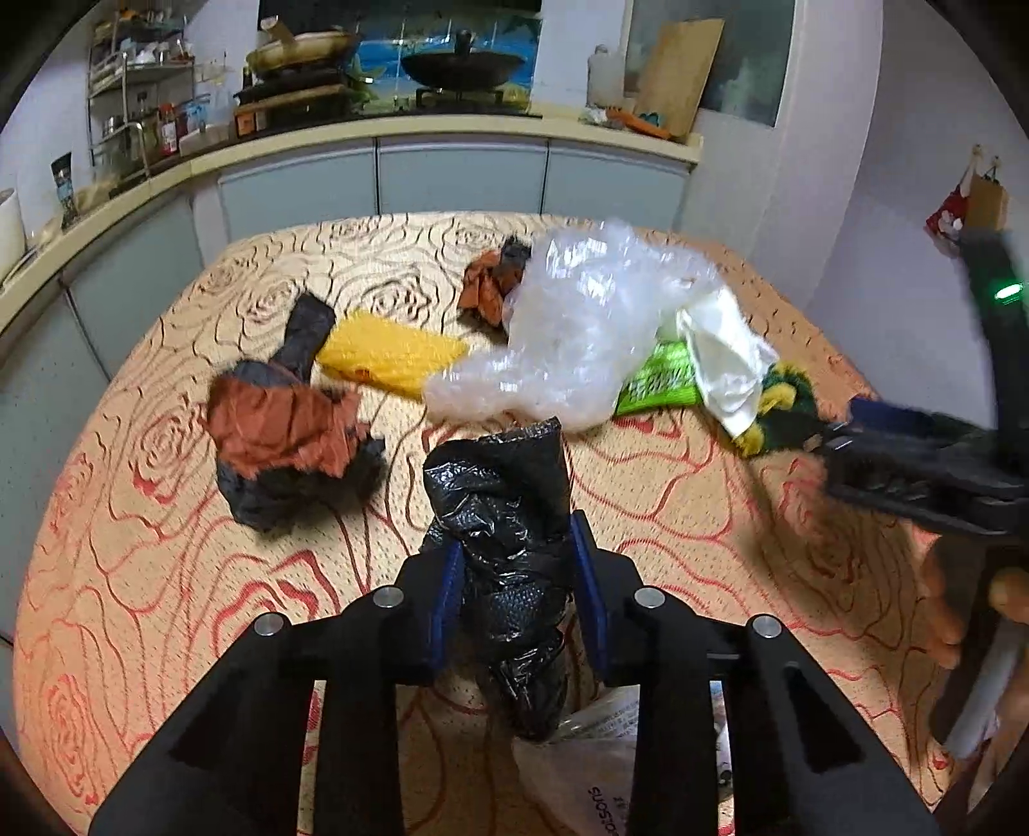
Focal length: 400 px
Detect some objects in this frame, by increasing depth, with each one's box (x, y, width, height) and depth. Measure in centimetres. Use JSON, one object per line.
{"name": "crumpled brown black paper", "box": [206, 293, 179, 238], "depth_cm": 10.0}
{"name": "clear plastic bag", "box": [424, 221, 298, 211], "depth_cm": 14.0}
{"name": "white crumpled wrapper", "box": [674, 284, 105, 155], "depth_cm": 17.5}
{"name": "green plastic packet", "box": [615, 341, 87, 76], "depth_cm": 19.4}
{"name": "yellow cloth", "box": [316, 311, 152, 88], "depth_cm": 19.5}
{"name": "crumpled brown black paper", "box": [458, 235, 73, 92], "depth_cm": 21.4}
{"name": "gas stove", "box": [406, 87, 133, 31], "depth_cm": 75.9}

